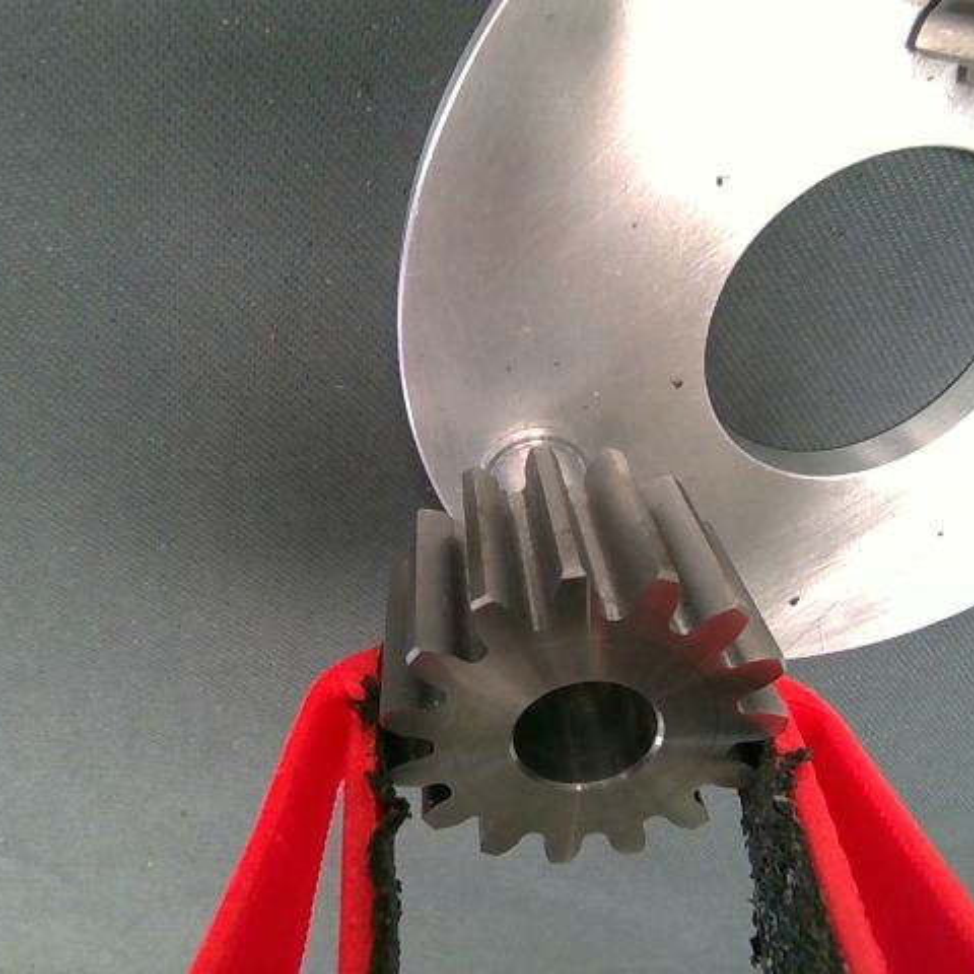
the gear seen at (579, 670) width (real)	3.8cm
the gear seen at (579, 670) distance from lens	7.6cm
